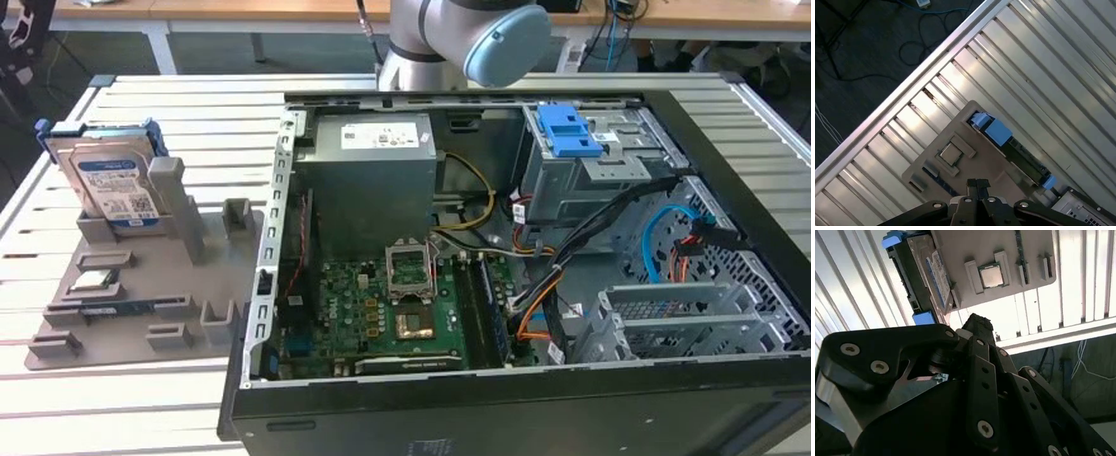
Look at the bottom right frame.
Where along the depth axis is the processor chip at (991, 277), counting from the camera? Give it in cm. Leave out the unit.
32.6

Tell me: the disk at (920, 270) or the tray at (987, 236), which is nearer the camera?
disk

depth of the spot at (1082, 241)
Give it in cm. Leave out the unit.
31.2

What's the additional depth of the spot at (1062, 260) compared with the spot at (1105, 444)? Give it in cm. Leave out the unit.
23.7

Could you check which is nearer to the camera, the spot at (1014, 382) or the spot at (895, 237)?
spot at (1014, 382)

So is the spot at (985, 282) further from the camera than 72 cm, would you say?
No

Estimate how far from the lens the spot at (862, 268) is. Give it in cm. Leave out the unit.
34.1

